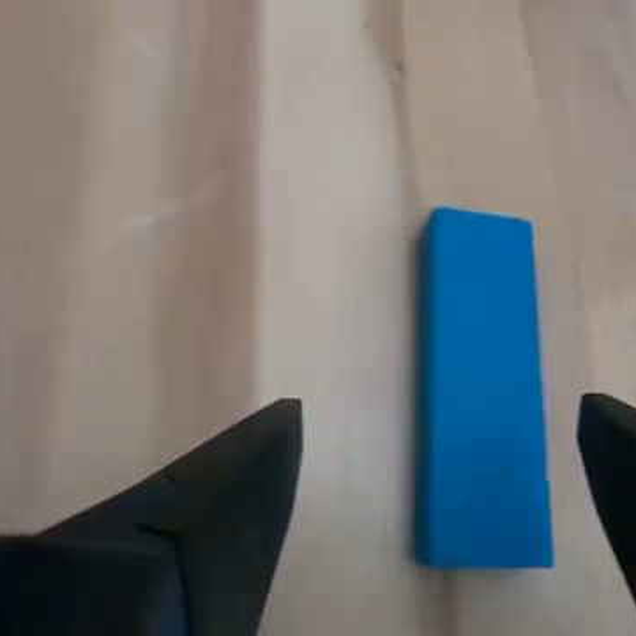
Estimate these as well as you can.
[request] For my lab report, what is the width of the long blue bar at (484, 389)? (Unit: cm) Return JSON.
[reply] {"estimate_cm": 3.2}
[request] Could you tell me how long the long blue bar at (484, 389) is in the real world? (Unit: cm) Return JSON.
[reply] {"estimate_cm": 9.2}
